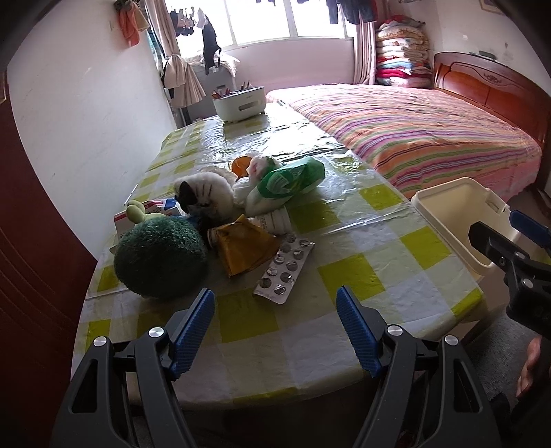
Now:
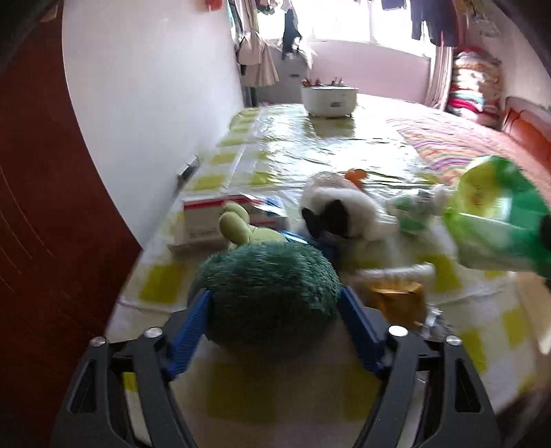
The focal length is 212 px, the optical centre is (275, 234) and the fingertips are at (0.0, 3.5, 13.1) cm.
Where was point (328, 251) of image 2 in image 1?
[197, 218]
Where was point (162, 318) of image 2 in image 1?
[111, 297]
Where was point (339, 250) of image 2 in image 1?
[205, 216]
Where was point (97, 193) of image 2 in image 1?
[62, 229]
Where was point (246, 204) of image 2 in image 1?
[153, 206]
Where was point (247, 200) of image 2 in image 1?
[153, 203]
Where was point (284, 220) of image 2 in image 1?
[175, 210]
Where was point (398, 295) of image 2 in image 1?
[228, 227]
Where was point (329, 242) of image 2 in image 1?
[197, 212]
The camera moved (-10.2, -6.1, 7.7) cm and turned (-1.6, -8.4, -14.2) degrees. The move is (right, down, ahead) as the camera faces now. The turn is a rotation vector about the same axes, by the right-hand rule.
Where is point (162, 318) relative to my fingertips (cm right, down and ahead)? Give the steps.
Same point in image 1: (111, 297)
Lens distortion: too large to triangulate
Depth ~ 19.2 cm
Right of the camera ~ -12.1 cm
Down from the camera ~ 9.0 cm
From the fingertips = (right, down, depth) - fingertips = (-12.1, 9.0, 19.2) - (0.0, 3.5, 13.1) = (-12.1, 5.5, 6.1) cm
Between the fingers? no
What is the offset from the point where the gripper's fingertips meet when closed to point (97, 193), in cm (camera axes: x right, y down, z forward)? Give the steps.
Same point in image 1: (62, 229)
Lens distortion: too large to triangulate
Depth ~ 20.8 cm
Right of the camera ~ -24.1 cm
Down from the camera ~ -5.6 cm
From the fingertips = (right, down, depth) - fingertips = (-24.1, -5.6, 20.8) - (0.0, 3.5, 13.1) = (-24.1, -9.1, 7.7) cm
Between the fingers? no
